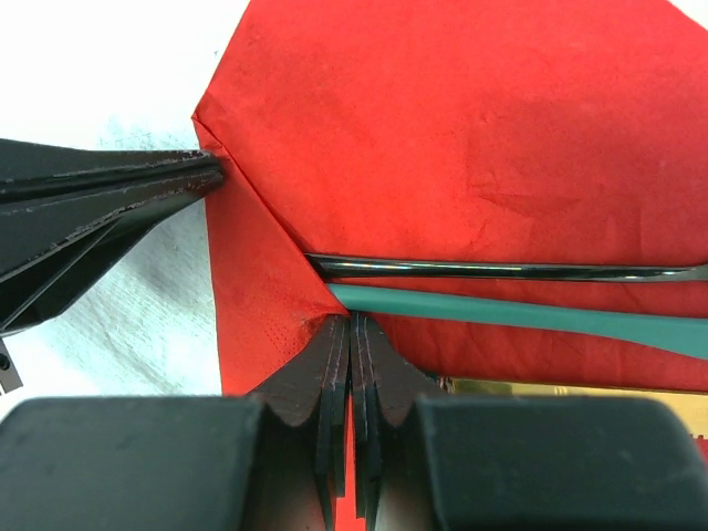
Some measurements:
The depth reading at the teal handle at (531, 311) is 4.9 inches.
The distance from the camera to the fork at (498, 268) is 4.9 inches.
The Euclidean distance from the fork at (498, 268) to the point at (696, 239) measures 1.9 inches.
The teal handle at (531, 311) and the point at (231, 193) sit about 4.1 inches from each other.
